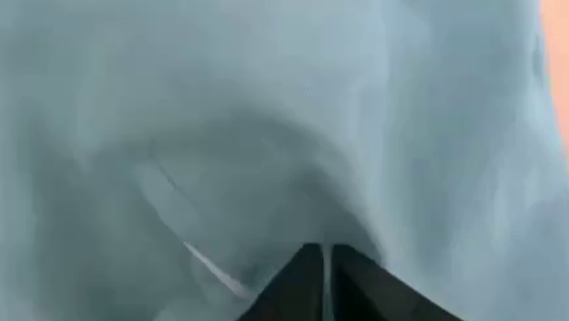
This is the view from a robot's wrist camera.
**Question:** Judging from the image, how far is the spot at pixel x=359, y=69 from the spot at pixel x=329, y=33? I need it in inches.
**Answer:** 0.7 in

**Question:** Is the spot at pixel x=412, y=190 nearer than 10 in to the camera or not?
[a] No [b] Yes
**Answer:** b

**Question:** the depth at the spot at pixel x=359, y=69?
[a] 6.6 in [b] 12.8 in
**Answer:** a

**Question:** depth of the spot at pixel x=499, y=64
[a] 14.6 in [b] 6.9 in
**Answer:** b

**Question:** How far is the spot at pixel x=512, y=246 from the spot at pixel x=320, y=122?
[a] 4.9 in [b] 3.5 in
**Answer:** b

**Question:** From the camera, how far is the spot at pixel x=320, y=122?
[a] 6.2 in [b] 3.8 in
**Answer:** a

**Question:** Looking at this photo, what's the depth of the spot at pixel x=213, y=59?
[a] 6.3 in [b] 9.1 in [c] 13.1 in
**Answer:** a

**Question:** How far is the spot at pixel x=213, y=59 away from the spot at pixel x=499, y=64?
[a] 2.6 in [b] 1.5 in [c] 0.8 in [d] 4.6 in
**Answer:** d

